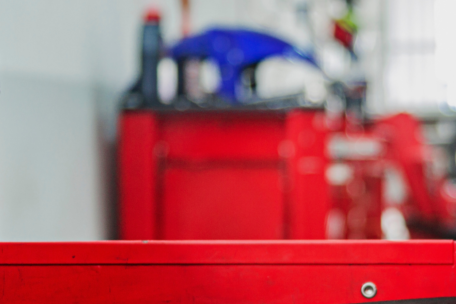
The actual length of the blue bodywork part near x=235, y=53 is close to 0.47 m.
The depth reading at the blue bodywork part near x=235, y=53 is 2.64 m.
